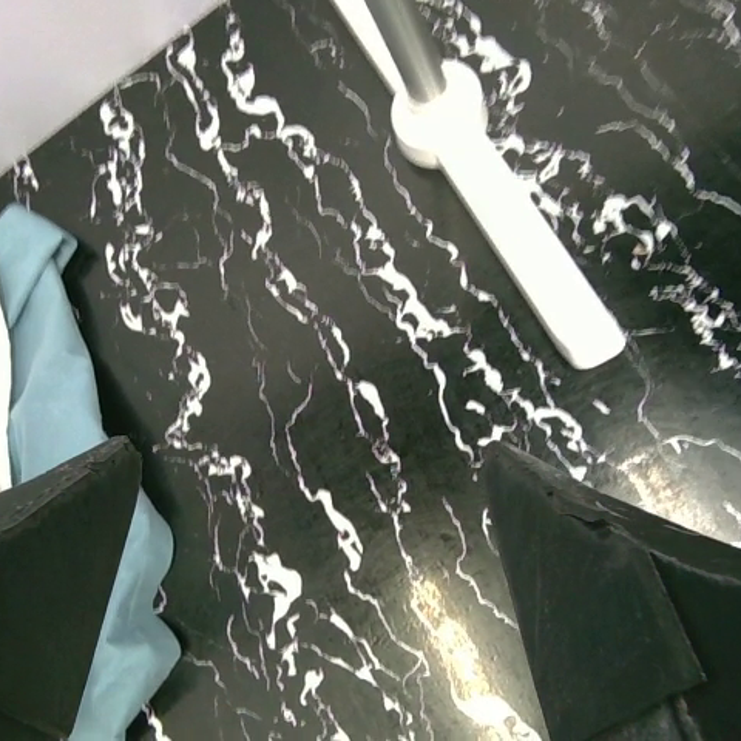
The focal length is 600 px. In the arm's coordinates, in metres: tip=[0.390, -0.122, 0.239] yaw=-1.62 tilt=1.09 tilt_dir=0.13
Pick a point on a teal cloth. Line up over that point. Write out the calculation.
Teal cloth: at (54, 425)
Spot straight below the gripper: (435, 480)
Error right in the picture ≈ -0.254 m
Error up in the picture ≈ 0.037 m
Picture right, in the arm's axes = (cos(yaw), sin(yaw)) = (cos(-1.62), sin(-1.62)) = (-0.049, -0.999)
Picture up, in the arm's axes = (-sin(yaw), cos(yaw)) = (0.999, -0.049)
Move = error right · picture right + error up · picture up = -0.254 · (-0.049, -0.999) + 0.037 · (0.999, -0.049) = (0.049, 0.252) m
Goal = tip + move = (0.390, -0.122) + (0.049, 0.252) = (0.439, 0.130) m
Length of the move = √(0.049² + 0.252²) = 0.257 m
Lined up before moving (within 0.02 m)? 0.257 ≥ 0.02, so no
